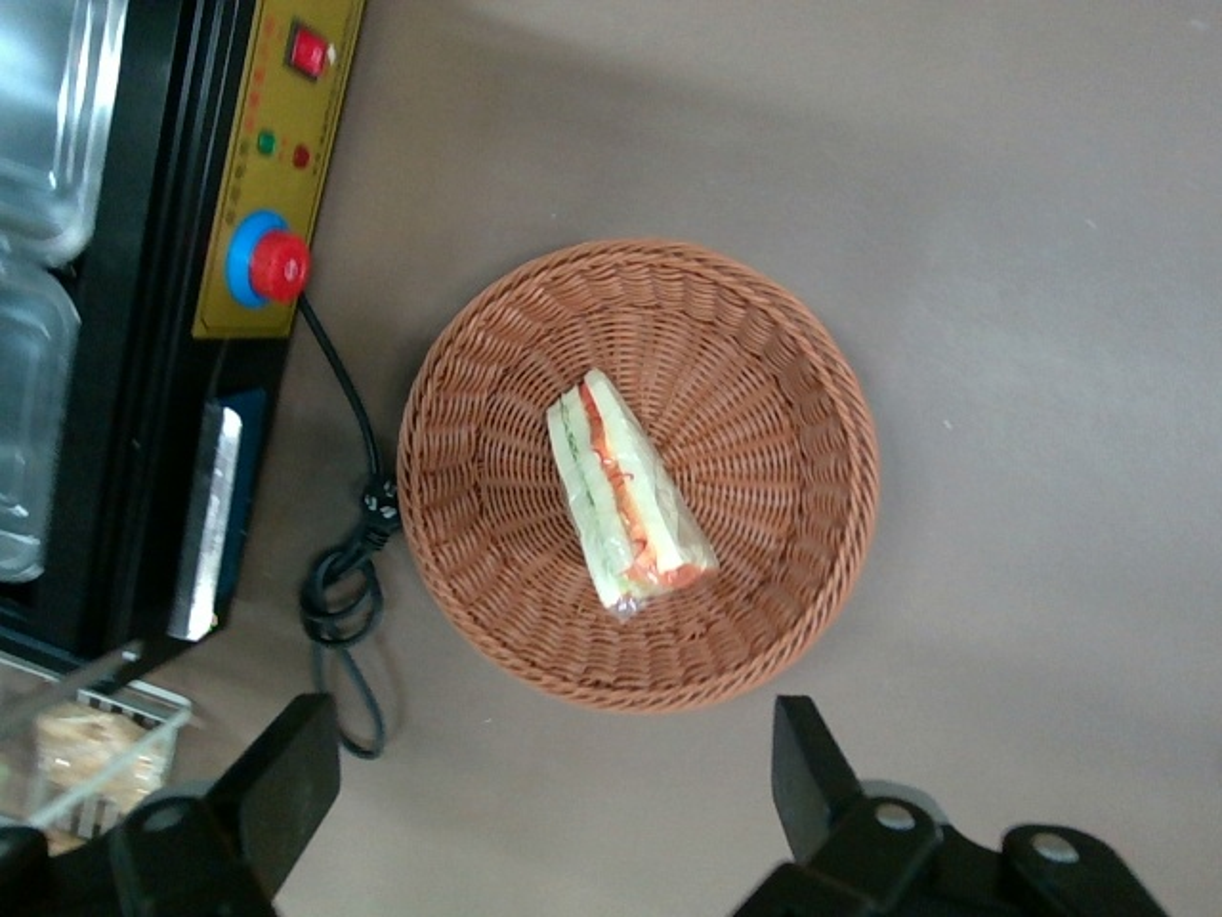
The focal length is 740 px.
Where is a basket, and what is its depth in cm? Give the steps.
Pixel: (739, 386)
Opposite edges: (400, 476), (877, 476)
Size in pixels = 877 − 400 = 477 px
True size ≈ 28.9 cm
Depth = focal length × true size ÷ size in pixels = 740 × 28.9 ÷ 477 = 44.8 cm
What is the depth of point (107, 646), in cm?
43.4
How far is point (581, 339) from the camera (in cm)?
47.6
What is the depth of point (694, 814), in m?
0.542
